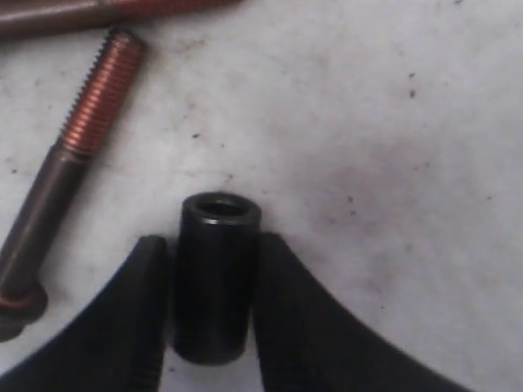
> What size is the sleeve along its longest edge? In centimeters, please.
3.6
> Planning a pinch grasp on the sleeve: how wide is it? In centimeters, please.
1.7
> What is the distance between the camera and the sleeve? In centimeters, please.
10.4
